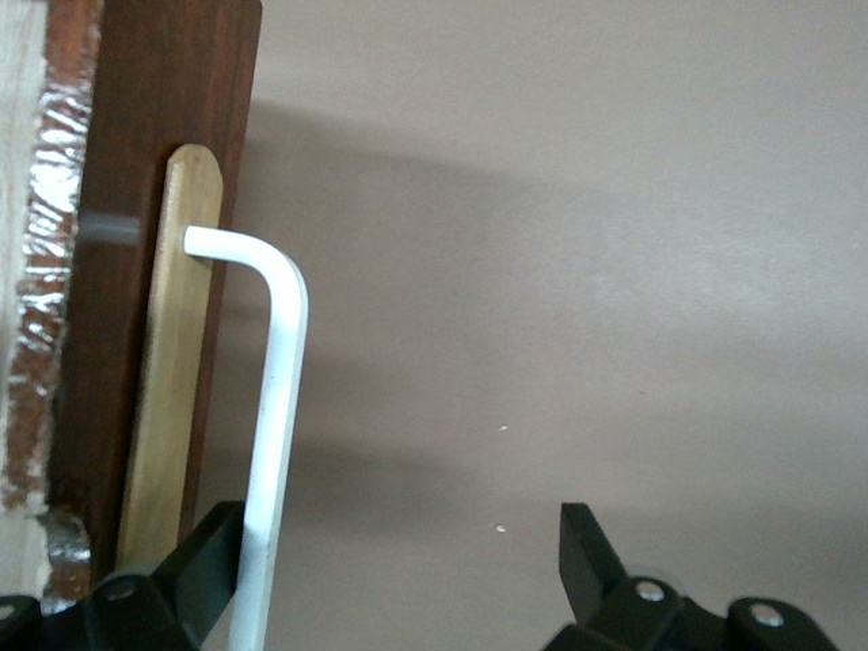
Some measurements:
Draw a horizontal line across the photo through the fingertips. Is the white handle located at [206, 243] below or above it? above
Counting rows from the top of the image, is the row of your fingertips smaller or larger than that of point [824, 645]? smaller
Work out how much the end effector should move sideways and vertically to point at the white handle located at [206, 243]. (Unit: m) left: 0.049, up: 0.087
